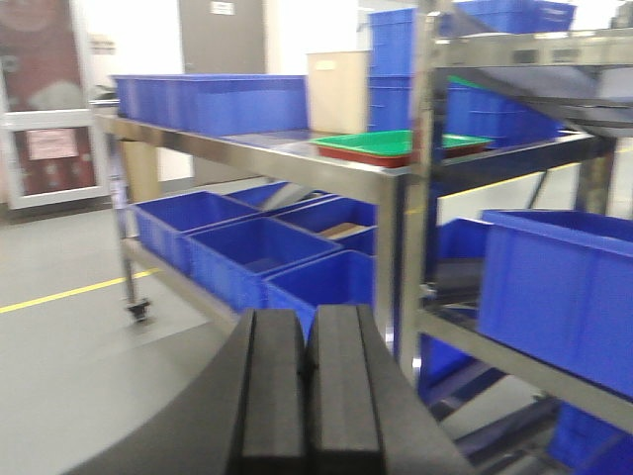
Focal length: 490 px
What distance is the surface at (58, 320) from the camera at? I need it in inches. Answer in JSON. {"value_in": 84.8}
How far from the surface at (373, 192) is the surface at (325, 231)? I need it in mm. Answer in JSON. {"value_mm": 1077}
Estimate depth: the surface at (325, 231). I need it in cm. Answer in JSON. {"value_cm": 191.5}
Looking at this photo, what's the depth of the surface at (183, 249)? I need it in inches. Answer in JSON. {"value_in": 63.6}
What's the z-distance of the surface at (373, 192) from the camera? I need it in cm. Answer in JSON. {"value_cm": 84.3}
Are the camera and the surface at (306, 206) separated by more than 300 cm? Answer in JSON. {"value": false}
